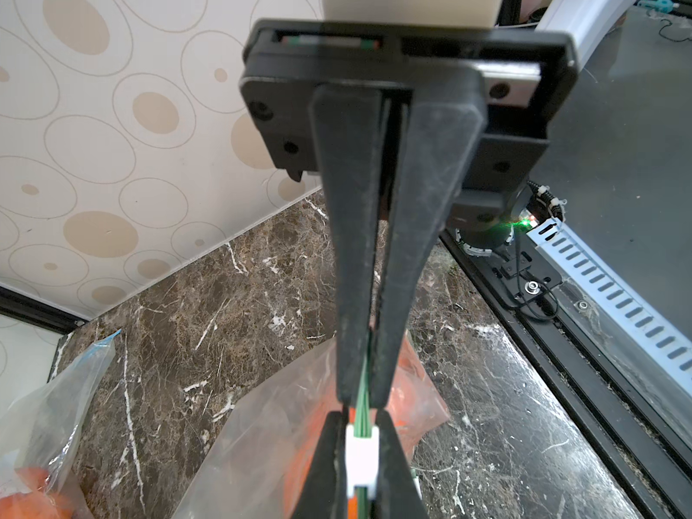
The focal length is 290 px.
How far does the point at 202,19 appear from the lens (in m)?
0.40

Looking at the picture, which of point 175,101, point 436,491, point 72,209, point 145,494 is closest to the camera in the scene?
point 436,491

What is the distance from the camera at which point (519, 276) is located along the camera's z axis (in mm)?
336

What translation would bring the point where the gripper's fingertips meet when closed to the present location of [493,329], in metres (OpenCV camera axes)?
(0.168, 0.026, 0.235)

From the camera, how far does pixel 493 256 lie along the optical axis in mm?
362

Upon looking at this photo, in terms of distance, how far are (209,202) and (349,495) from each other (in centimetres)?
59.9

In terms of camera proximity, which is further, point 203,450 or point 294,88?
point 203,450

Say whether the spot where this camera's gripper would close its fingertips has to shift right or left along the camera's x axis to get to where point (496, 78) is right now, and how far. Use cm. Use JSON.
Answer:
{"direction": "right", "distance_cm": 3.9}

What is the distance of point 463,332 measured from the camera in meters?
0.34

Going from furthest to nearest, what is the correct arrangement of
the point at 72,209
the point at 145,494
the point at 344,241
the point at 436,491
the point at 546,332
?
the point at 72,209 → the point at 145,494 → the point at 546,332 → the point at 436,491 → the point at 344,241

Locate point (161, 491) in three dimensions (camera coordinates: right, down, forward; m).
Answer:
(-0.227, 0.268, 0.370)

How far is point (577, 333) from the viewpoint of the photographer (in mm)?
299

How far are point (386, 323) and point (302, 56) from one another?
7.7 centimetres

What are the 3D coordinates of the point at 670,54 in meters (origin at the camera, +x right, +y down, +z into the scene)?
(0.509, -0.301, 0.432)

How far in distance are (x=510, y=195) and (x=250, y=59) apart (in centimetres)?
10.6

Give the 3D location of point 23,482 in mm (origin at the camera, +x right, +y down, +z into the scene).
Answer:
(-378, 245, 358)

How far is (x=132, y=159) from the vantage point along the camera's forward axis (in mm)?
486

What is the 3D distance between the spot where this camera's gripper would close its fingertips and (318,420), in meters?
0.27

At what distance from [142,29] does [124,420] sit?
0.51 m

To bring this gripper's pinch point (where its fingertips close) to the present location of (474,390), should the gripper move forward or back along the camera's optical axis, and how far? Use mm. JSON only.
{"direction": "forward", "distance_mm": 211}

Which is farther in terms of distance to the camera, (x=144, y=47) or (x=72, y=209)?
(x=72, y=209)

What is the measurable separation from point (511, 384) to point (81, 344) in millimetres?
715

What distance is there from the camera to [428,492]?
278 mm

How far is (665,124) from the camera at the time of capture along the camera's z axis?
1.238 feet

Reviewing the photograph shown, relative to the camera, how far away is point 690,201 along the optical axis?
32.0 cm

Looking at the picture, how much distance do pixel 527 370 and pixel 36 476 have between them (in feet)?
2.04

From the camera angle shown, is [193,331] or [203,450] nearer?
[203,450]
